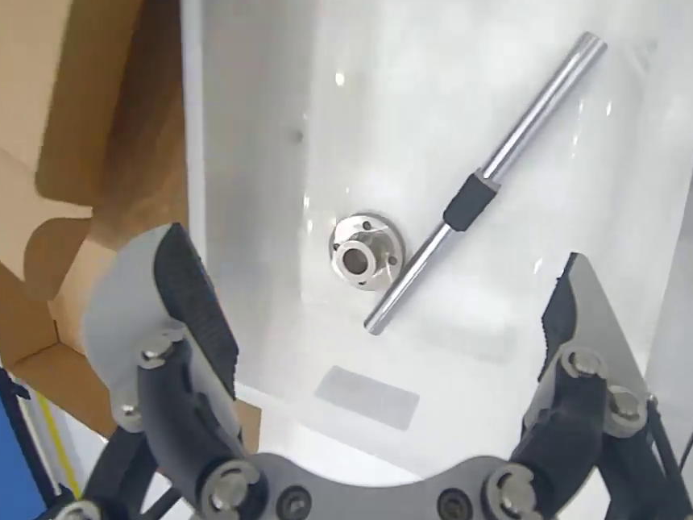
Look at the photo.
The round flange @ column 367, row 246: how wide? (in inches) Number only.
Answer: 2.0
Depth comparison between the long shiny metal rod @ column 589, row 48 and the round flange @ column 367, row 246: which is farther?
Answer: round flange
